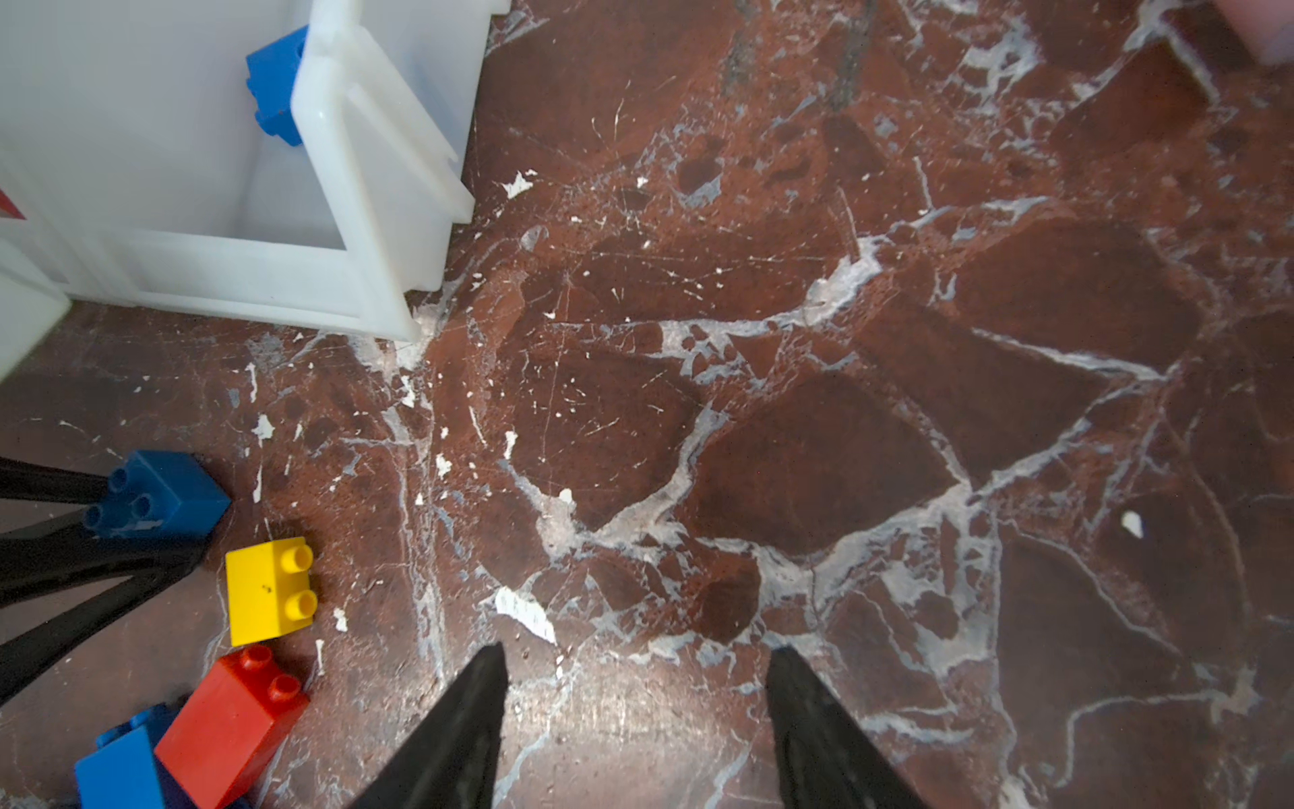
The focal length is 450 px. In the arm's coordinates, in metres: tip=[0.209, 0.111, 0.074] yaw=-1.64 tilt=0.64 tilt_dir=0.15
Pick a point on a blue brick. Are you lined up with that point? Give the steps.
Blue brick: at (123, 779)
Going straight down, the gripper lands at: (666, 590)
Offset right in the image ≈ -0.195 m
Offset up in the image ≈ -0.067 m
Image right, in the arm's axes = (cos(yaw), sin(yaw)) = (cos(-1.64), sin(-1.64)) = (-0.069, -0.998)
Image up, in the arm's axes = (-sin(yaw), cos(yaw)) = (0.998, -0.069)
Move = offset right * image right + offset up * image up = -0.195 * (-0.069, -0.998) + (-0.067) * (0.998, -0.069) = (-0.053, 0.199) m
Goal = tip + move = (0.209, 0.111) + (-0.053, 0.199) = (0.156, 0.310) m
Distance to move = sqrt((-0.053)^2 + 0.199^2) = 0.206 m
Lined up (within 0.02 m)? 0.206 >= 0.02, so no
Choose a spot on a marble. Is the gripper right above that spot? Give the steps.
Marble: at (865, 327)
Going straight down, the gripper lands at: (666, 590)
Offset right in the image ≈ 0.072 m
Offset up in the image ≈ 0.087 m
Image right, in the arm's axes = (cos(yaw), sin(yaw)) = (cos(-1.64), sin(-1.64)) = (-0.069, -0.998)
Image up, in the arm's axes = (-sin(yaw), cos(yaw)) = (0.998, -0.069)
Move = offset right * image right + offset up * image up = 0.072 * (-0.069, -0.998) + 0.087 * (0.998, -0.069) = (0.082, -0.078) m
Goal = tip + move = (0.209, 0.111) + (0.082, -0.078) = (0.291, 0.033) m
Distance to move = sqrt(0.082^2 + (-0.078)^2) = 0.113 m
Lined up (within 0.02 m)? 0.113 >= 0.02, so no
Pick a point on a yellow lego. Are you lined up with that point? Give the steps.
Yellow lego: at (271, 596)
Going straight down, the gripper lands at: (666, 590)
Offset right in the image ≈ -0.142 m
Offset up in the image ≈ -0.005 m
Image right, in the arm's axes = (cos(yaw), sin(yaw)) = (cos(-1.64), sin(-1.64)) = (-0.069, -0.998)
Image up, in the arm's axes = (-sin(yaw), cos(yaw)) = (0.998, -0.069)
Move = offset right * image right + offset up * image up = -0.142 * (-0.069, -0.998) + (-0.005) * (0.998, -0.069) = (0.005, 0.142) m
Goal = tip + move = (0.209, 0.111) + (0.005, 0.142) = (0.214, 0.253) m
Distance to move = sqrt(0.005^2 + 0.142^2) = 0.142 m
Lined up (within 0.02 m)? 0.142 >= 0.02, so no
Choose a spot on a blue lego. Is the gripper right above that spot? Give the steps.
Blue lego: at (164, 501)
Going straight down, the gripper lands at: (666, 590)
Offset right in the image ≈ -0.187 m
Offset up in the image ≈ 0.026 m
Image right, in the arm's axes = (cos(yaw), sin(yaw)) = (cos(-1.64), sin(-1.64)) = (-0.069, -0.998)
Image up, in the arm's axes = (-sin(yaw), cos(yaw)) = (0.998, -0.069)
Move = offset right * image right + offset up * image up = -0.187 * (-0.069, -0.998) + 0.026 * (0.998, -0.069) = (0.039, 0.185) m
Goal = tip + move = (0.209, 0.111) + (0.039, 0.185) = (0.248, 0.296) m
Distance to move = sqrt(0.039^2 + 0.185^2) = 0.189 m
Lined up (within 0.02 m)? 0.189 >= 0.02, so no
